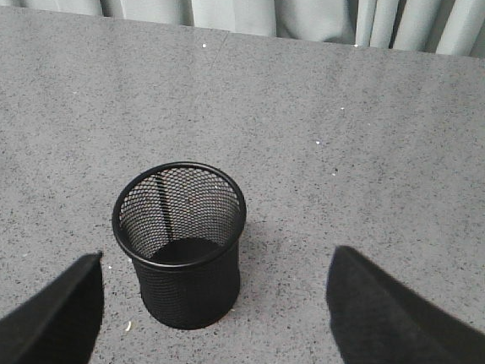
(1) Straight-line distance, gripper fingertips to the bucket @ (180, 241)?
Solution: The gap from the gripper tips to the bucket @ (180, 241) is around 24.5 centimetres.
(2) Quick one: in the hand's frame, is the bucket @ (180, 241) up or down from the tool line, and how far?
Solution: In the gripper's frame, the vertical correction needed to align with the bucket @ (180, 241) is 11.4 centimetres down.
